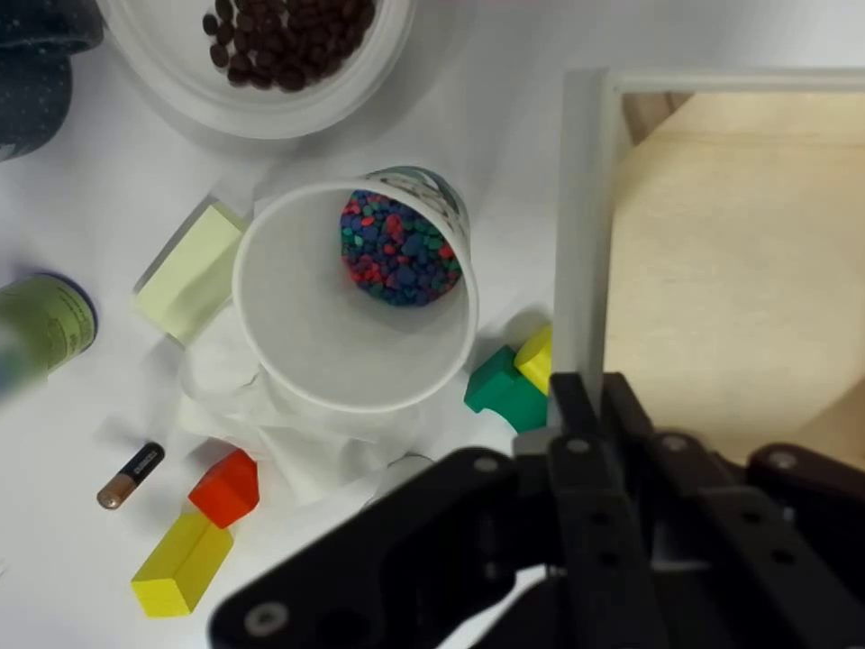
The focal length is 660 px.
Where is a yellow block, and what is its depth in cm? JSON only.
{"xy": [176, 573], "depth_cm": 37.1}
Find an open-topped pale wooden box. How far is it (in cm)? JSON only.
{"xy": [801, 222], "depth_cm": 20.1}
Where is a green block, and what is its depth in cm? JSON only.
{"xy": [500, 390], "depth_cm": 34.4}
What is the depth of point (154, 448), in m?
0.397
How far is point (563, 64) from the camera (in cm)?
29.5
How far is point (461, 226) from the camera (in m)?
0.270
